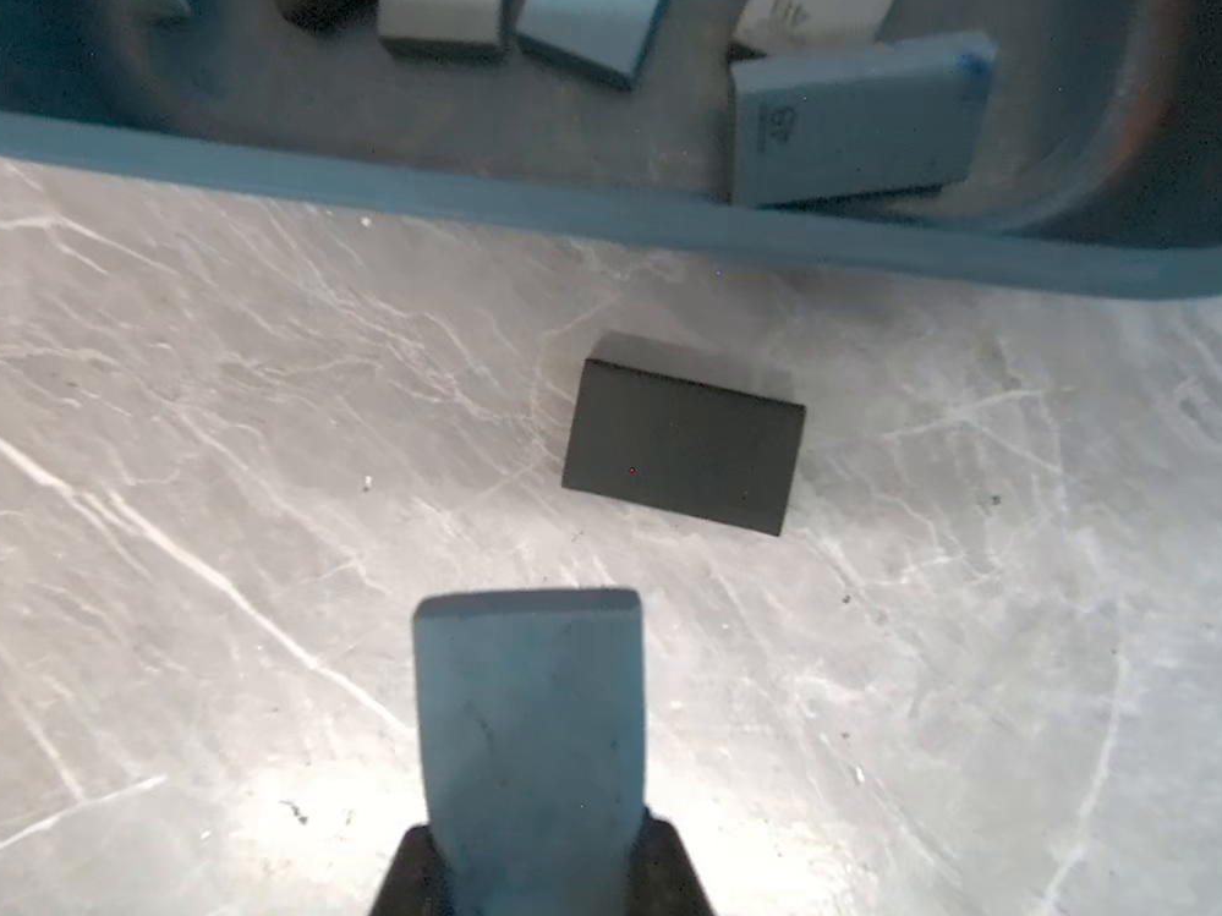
Question: Picture-wise, does getting the blue-grey eraser at (527, 698) to the black eraser at (683, 445) require moving it down or up?
Answer: Up

Question: Relative to where the black eraser at (683, 445) is, is the blue-grey eraser at (527, 698) closer to the lens or farther from it?
Answer: Closer

